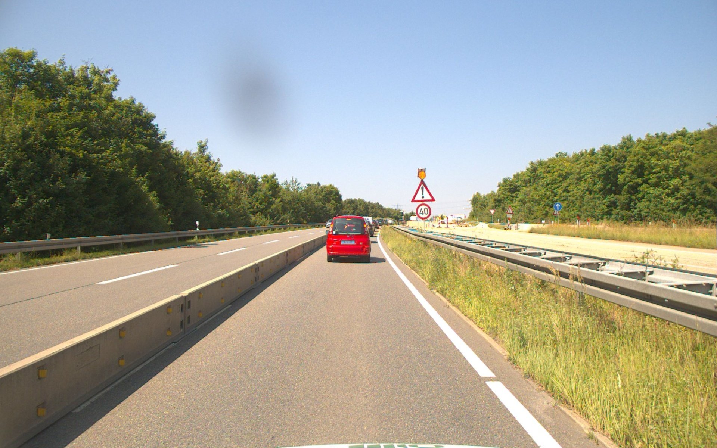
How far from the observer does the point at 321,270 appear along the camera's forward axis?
18505 mm

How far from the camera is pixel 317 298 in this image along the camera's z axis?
1192 cm

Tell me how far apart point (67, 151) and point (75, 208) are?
2395 mm

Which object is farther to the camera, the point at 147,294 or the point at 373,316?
the point at 147,294

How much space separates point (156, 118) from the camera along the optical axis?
4069 cm

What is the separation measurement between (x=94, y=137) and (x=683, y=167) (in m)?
55.8

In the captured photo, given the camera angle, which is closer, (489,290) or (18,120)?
(489,290)

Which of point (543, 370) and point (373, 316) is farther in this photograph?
point (373, 316)

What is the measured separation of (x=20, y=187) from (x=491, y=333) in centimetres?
2105

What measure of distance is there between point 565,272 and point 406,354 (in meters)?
2.52

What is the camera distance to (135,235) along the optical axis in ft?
92.1

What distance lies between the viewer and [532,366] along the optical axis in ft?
20.4

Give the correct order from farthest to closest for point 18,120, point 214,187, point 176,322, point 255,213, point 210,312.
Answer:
point 255,213
point 214,187
point 18,120
point 210,312
point 176,322

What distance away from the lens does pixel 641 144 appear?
2555 inches

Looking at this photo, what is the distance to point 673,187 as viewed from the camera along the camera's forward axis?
6090 cm

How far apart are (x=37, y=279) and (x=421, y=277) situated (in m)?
9.74

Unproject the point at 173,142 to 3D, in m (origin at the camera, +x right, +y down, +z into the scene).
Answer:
(-13.96, -5.45, 43.96)

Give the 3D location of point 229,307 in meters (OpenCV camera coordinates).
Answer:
(-2.35, 1.46, 10.54)

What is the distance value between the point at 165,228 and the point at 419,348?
31980 mm

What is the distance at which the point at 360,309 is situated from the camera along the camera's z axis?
34.3 feet

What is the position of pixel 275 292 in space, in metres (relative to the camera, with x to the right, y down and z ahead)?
(-1.88, 1.46, 12.80)

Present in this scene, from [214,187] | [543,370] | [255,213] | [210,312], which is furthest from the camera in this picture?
[255,213]

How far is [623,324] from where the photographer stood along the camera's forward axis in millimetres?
6851
